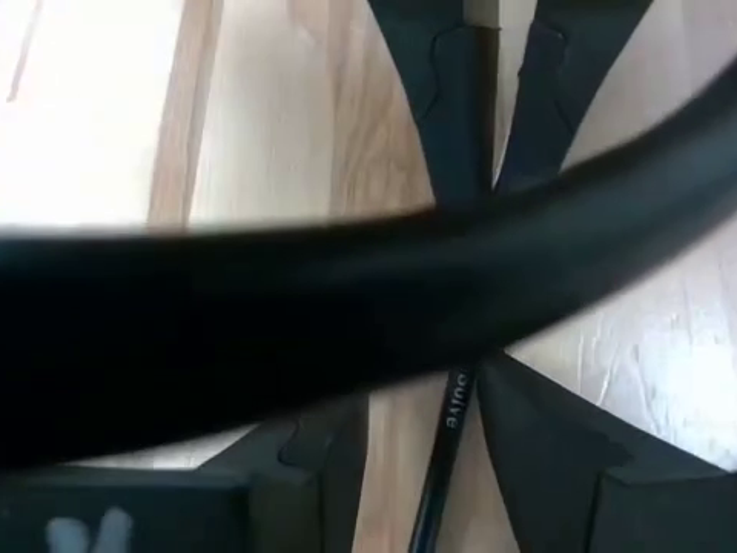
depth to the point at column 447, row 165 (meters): 0.098
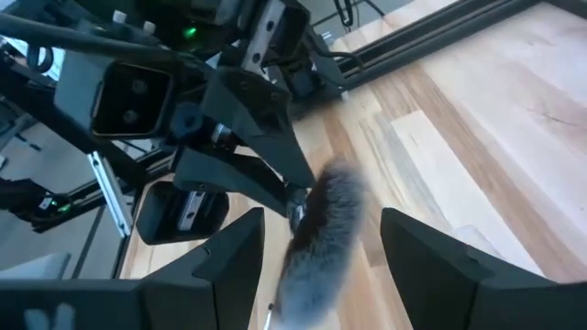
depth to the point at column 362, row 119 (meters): 0.429
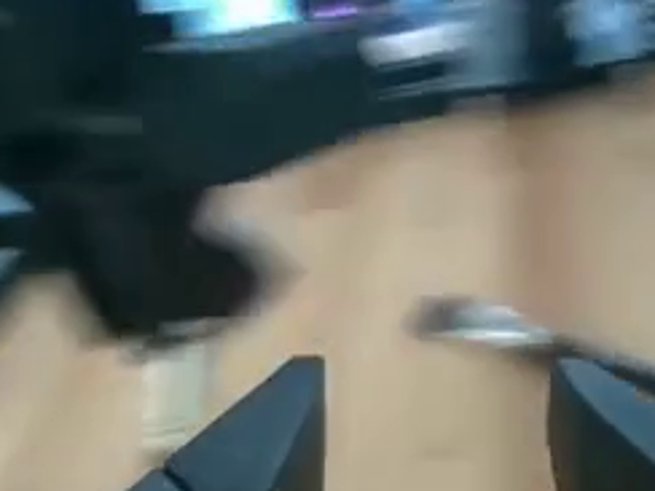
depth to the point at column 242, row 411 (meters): 0.089
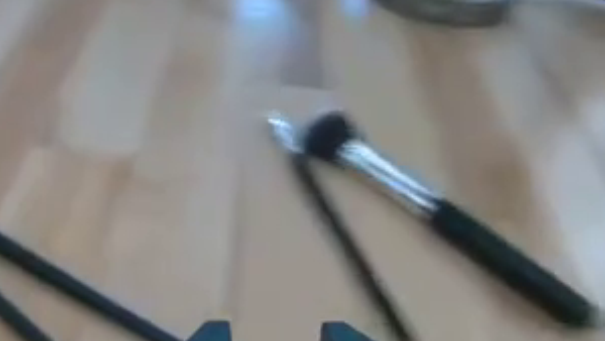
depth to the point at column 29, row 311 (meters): 0.196
